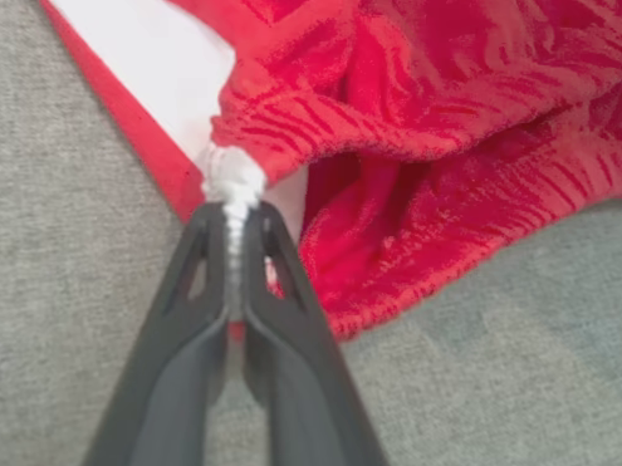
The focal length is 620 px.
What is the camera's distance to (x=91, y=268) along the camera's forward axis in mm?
126

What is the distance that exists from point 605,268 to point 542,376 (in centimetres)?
4.2

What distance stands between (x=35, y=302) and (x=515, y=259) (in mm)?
123

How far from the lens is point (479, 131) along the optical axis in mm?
162

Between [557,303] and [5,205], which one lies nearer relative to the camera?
[5,205]

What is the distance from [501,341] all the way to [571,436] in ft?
0.094

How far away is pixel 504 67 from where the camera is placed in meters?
0.181

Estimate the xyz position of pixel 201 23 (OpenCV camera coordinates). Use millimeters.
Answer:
(-28, -55, 153)

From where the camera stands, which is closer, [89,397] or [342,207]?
[89,397]

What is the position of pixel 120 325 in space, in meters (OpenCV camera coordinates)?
(-0.040, 0.019, 0.125)

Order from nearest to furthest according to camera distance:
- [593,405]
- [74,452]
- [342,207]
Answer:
[74,452]
[342,207]
[593,405]

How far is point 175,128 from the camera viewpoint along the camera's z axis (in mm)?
140

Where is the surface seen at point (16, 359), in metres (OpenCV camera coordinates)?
(-0.057, 0.025, 0.115)

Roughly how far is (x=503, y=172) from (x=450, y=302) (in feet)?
0.127

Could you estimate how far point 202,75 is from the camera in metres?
0.148

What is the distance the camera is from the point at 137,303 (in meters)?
0.128

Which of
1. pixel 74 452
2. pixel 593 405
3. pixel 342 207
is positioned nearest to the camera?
pixel 74 452

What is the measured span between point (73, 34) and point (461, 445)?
134 millimetres

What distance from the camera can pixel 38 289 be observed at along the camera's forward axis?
0.120m

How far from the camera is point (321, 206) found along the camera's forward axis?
0.487 feet

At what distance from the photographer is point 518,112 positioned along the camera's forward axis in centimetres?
16.9

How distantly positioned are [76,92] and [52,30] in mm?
19
